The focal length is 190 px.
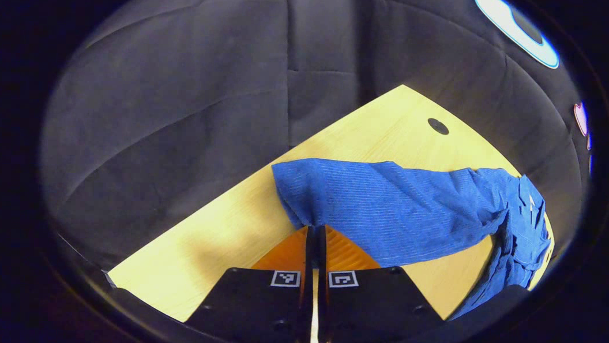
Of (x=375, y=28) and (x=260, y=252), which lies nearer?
(x=260, y=252)

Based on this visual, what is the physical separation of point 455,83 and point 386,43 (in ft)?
0.76

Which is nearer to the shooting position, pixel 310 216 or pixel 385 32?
pixel 310 216

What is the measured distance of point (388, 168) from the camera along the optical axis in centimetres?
21.0

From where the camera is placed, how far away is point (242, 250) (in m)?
0.14

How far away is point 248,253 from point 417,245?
6.45 inches

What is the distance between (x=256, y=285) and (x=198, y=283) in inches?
4.19

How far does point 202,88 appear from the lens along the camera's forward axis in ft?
1.32

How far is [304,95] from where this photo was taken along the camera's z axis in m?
0.62

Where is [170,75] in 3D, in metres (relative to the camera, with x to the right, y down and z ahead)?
(-0.350, -0.271, 0.316)

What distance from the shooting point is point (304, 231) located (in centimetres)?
13.2

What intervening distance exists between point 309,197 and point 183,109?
0.47 metres

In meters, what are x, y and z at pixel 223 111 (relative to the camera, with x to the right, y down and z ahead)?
(-0.250, -0.205, 0.498)

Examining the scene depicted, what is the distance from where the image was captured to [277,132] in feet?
2.29

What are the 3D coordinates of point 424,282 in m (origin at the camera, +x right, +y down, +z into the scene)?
(0.119, 0.132, 0.126)

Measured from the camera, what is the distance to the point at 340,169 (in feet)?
0.66

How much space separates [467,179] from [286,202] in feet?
0.90

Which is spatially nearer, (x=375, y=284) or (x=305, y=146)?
(x=375, y=284)

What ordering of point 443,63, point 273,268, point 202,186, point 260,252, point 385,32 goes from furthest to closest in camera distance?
point 202,186
point 385,32
point 443,63
point 260,252
point 273,268

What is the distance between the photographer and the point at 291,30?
393mm

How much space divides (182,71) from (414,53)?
618 millimetres

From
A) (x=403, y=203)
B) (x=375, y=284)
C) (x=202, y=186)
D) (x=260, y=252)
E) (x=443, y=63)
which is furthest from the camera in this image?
(x=202, y=186)

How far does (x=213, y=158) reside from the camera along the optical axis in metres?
0.59
